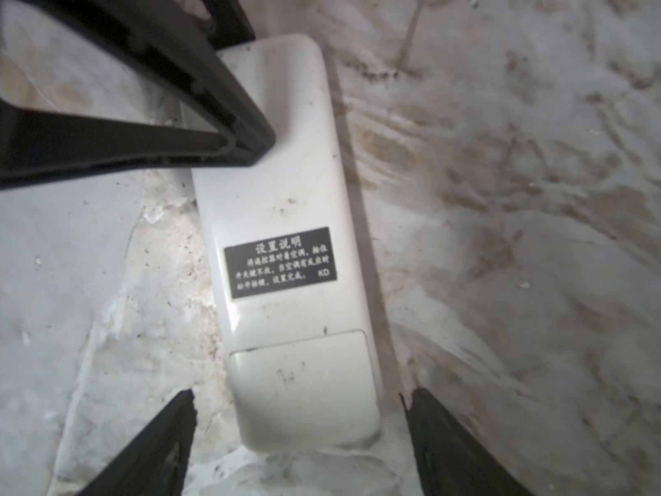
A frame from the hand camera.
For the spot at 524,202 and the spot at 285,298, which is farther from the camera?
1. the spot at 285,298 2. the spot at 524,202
2. the spot at 524,202
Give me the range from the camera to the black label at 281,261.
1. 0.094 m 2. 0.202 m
1. 0.094 m
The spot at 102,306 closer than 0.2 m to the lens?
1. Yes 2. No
1. Yes
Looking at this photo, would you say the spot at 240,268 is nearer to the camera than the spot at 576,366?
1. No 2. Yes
2. Yes
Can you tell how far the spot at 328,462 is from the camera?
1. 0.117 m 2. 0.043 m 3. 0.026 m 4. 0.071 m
1. 0.117 m
